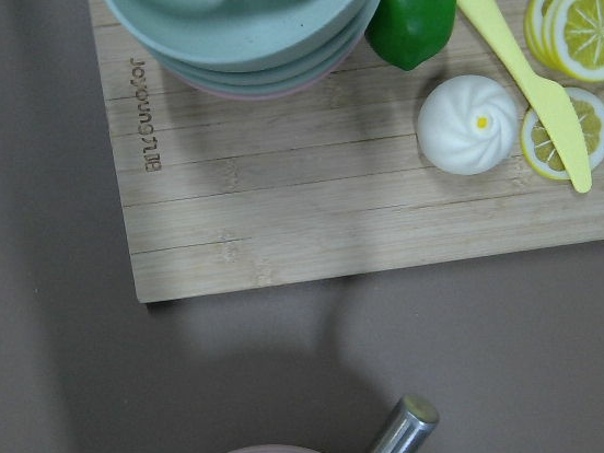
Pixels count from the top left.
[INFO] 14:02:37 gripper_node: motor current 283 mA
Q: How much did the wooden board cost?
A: I can't tell the board's price from the photo.
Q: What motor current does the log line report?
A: 283 mA
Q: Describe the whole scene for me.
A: A light wooden board sits on a plain grey surface, holding stacked pale blue-green bowls, a green item, a white swirled bun-like item, lemon slices and a yellow knife. At the bottom edge, part of a pinkish round object and a shiny metal cylinder can be seen.
Q: Work out how far the wooden board at column 361, row 184 is from the camera's viewpoint. In metres, please. Use a full sentence.
A: In camera coordinates, the wooden board at column 361, row 184 has a depth of 0.330 meters.
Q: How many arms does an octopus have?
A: An octopus has eight arms.
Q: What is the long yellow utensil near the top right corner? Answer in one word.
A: Knife
Q: Order the spot at column 592, row 179 and the spot at column 402, row 403 by distance to the camera: which is closest? Use a full sentence.
A: From the camera's viewpoint, the closer of the spot at column 592, row 179 and the spot at column 402, row 403 is the spot at column 402, row 403.
Q: Measure the straight-line distance from the wooden board at column 361, row 184 to the spot at column 109, row 123. In metres, please. Use a full sentence.
A: Going straight from the wooden board at column 361, row 184 to the spot at column 109, row 123 covers 0.165 meters.
